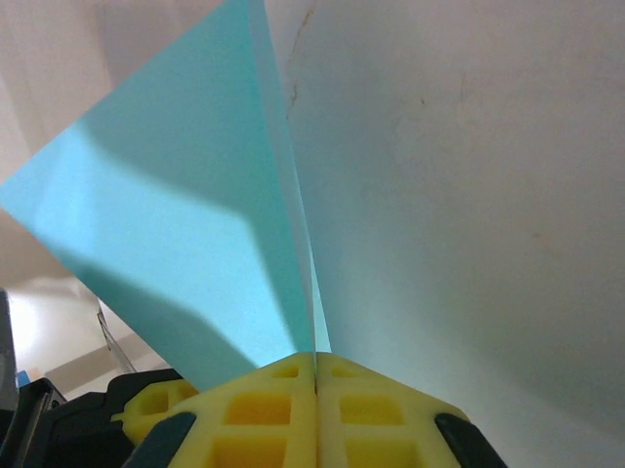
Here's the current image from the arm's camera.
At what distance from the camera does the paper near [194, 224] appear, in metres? 0.131 m
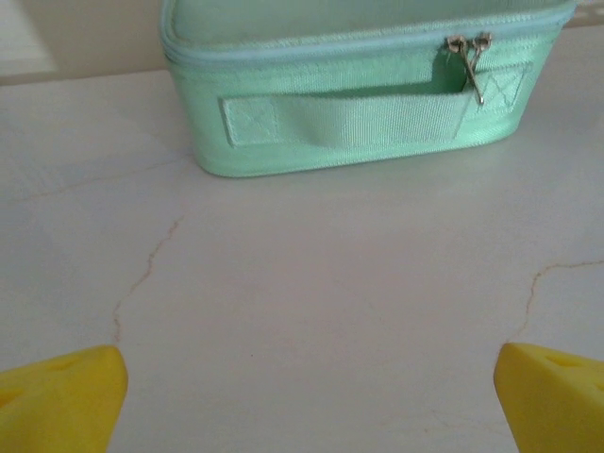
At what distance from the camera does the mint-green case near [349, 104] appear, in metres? 0.209 m
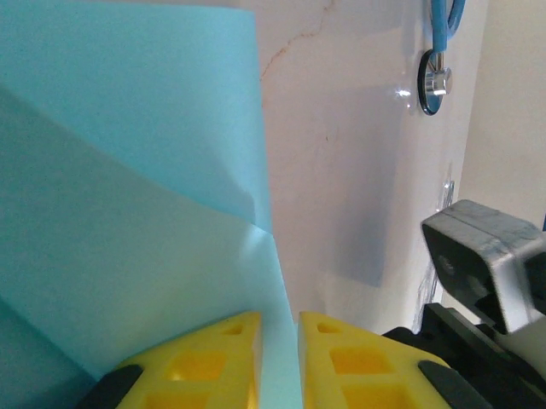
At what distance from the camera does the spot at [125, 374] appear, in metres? 0.061 m
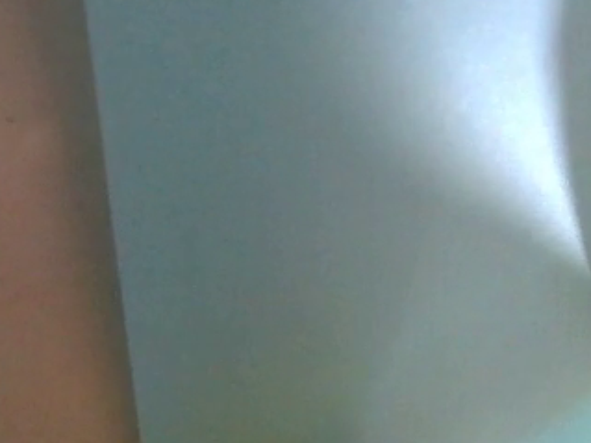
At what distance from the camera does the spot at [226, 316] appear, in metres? 0.077 m
